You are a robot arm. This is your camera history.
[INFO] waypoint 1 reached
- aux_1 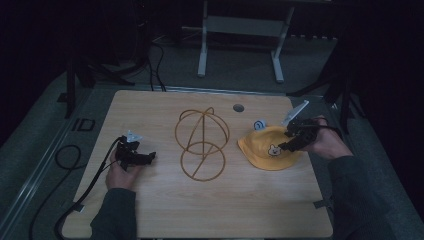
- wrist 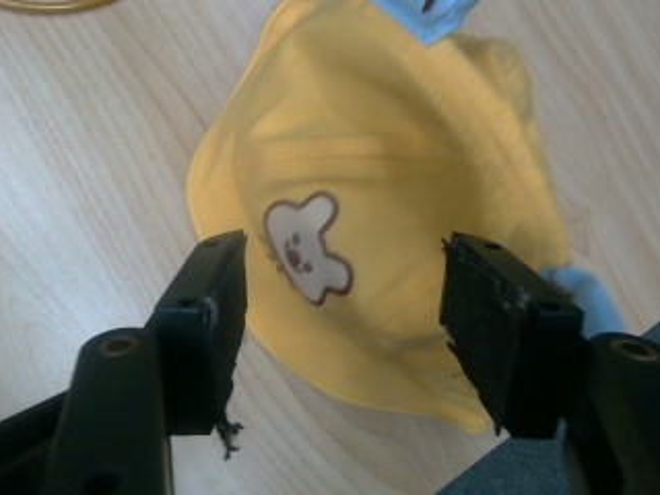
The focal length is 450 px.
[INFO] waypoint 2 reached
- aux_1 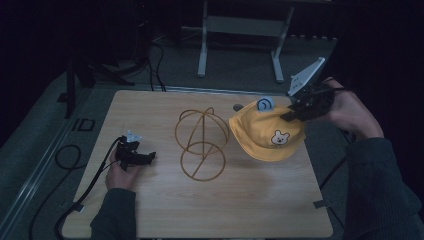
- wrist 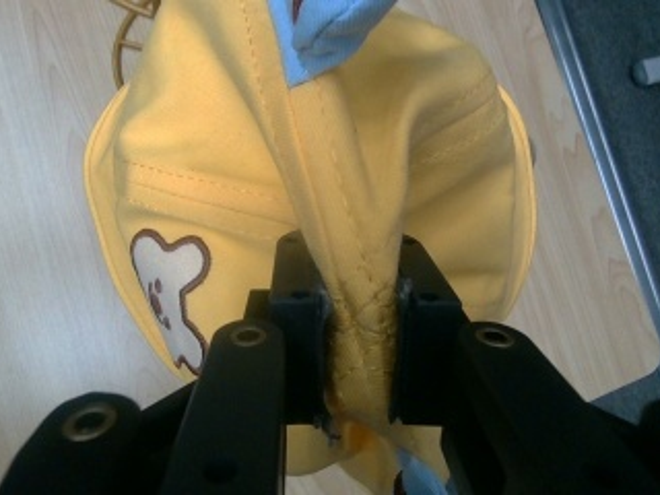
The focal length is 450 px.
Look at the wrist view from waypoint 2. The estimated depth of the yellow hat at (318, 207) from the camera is 8.3 centimetres.
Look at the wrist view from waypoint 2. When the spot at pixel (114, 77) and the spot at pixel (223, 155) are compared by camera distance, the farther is the spot at pixel (114, 77).
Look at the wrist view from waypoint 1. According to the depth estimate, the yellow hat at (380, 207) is 15.6 centimetres from the camera.
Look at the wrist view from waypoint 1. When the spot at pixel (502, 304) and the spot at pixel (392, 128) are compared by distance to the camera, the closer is the spot at pixel (502, 304).
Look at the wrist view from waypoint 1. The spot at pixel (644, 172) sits 29.9 centimetres from the camera.
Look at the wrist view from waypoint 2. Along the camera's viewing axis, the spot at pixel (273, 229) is 12.4 centimetres out.
